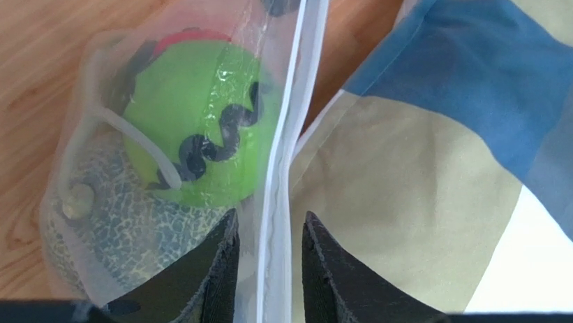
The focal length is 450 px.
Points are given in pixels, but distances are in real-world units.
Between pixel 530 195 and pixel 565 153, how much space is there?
6.2 cm

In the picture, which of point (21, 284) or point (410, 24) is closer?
point (21, 284)

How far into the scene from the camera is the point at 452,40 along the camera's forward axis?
1.313 feet

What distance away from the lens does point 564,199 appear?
37.9 centimetres

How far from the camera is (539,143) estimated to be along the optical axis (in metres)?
0.374

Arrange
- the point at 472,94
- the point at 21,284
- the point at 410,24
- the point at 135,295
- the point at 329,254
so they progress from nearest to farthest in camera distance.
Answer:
the point at 135,295
the point at 329,254
the point at 21,284
the point at 472,94
the point at 410,24

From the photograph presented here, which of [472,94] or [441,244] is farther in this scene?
[472,94]

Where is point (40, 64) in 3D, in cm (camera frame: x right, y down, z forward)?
(-18.0, -7.1, 32.4)

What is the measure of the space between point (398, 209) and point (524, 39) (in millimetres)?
211

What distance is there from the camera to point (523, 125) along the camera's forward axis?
14.51 inches

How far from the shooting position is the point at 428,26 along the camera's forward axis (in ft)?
1.430

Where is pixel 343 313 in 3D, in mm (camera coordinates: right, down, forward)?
(9, 25, 74)

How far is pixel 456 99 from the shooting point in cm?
35.8

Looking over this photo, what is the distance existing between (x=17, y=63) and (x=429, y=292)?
330 millimetres

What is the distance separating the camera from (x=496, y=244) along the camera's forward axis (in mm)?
337

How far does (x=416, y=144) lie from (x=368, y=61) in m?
0.106

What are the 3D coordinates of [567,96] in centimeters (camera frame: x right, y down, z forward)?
(24.6, -5.7, 40.2)

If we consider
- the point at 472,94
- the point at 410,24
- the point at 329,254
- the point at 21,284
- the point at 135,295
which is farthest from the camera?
the point at 410,24

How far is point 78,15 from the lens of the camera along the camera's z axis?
0.341 metres

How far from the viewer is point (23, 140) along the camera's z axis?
0.315 m

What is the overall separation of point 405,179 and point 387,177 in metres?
0.013

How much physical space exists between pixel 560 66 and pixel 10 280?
477 millimetres

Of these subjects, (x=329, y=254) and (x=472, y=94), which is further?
(x=472, y=94)
